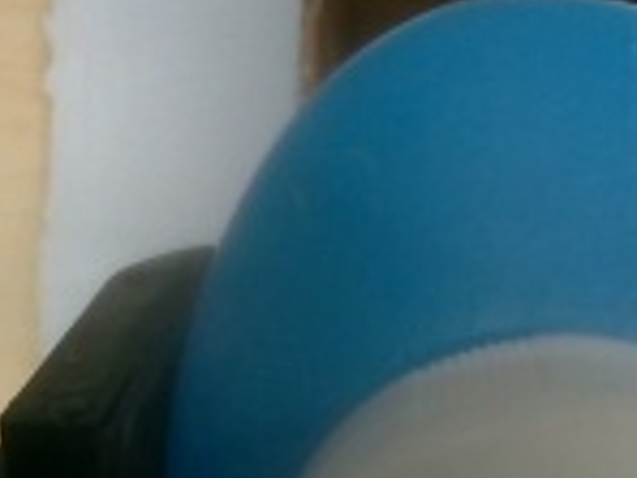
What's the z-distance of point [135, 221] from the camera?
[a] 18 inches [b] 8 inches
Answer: a
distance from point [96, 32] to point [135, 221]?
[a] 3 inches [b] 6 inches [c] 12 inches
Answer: a
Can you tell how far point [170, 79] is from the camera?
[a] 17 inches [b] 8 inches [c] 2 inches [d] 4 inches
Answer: a
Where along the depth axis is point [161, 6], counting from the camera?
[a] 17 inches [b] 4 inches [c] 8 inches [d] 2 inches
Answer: a
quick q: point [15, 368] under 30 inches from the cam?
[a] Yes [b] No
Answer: a
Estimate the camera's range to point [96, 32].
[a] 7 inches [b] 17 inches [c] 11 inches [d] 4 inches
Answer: b
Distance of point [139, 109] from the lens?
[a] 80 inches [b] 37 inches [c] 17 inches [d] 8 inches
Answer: c
